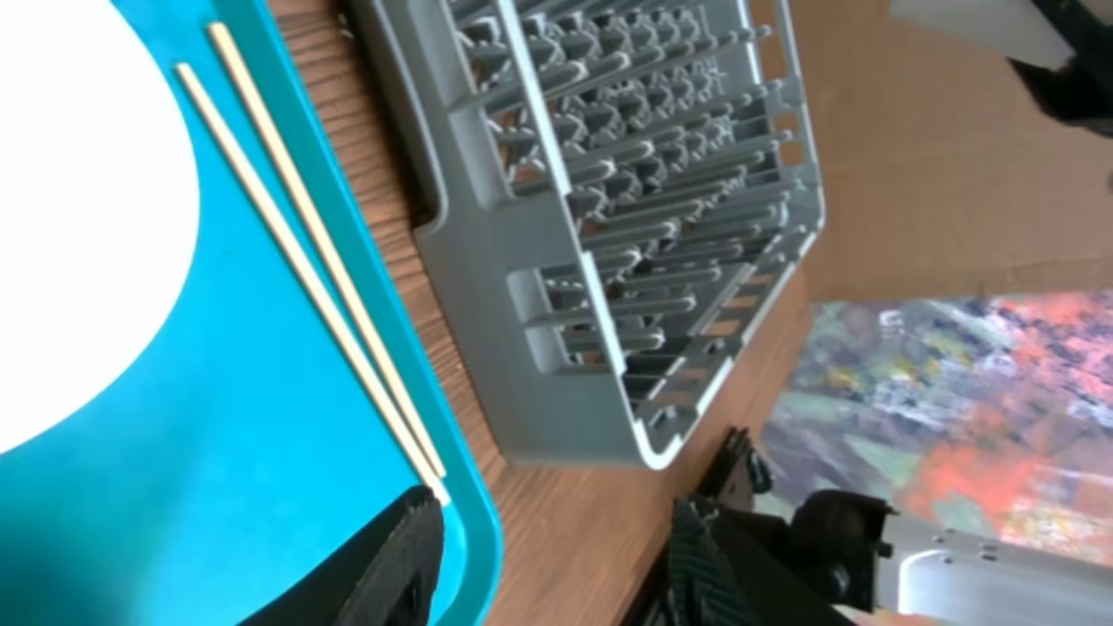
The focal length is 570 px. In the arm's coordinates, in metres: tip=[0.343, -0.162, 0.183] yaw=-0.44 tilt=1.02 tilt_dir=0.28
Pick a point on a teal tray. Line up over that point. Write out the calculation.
Teal tray: at (211, 477)
Where the gripper would land: (170, 440)
Offset right in the picture ≈ 0.015 m
Offset up in the picture ≈ -0.015 m
Picture right, in the arm's axes = (cos(yaw), sin(yaw)) = (cos(-0.44), sin(-0.44)) = (0.905, -0.426)
Picture up, in the arm's axes = (-sin(yaw), cos(yaw)) = (0.426, 0.905)
Move = offset right * picture right + offset up * picture up = 0.015 * (0.905, -0.426) + (-0.015) * (0.426, 0.905) = (0.007, -0.020) m
Goal = tip + move = (0.343, -0.162) + (0.007, -0.020) = (0.350, -0.182) m
Length of the move = sqrt(0.007^2 + (-0.020)^2) = 0.021 m
Lined up before moving (within 0.02 m)? 0.021 >= 0.02, so no
